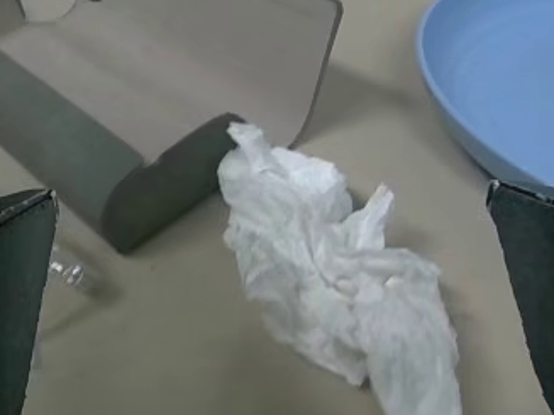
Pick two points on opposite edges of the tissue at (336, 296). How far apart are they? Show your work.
Physical size: about 3.9 cm
Edge pixels: (275, 335), (409, 252)
Size in pixels = sqrt((409 - 275)^2 + (335 - 252)^2) = 158 px
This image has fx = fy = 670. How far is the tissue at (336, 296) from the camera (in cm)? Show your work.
Distance = focal length * physical size / size in pixels = 670 * 3.9 / 158 = 16.5 cm
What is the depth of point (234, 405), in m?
0.15
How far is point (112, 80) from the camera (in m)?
0.27
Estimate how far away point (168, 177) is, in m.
0.19
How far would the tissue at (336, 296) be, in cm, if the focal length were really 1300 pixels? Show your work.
Distance = focal length * physical size / size in pixels = 1300 * 3.9 / 158 = 32.1 cm
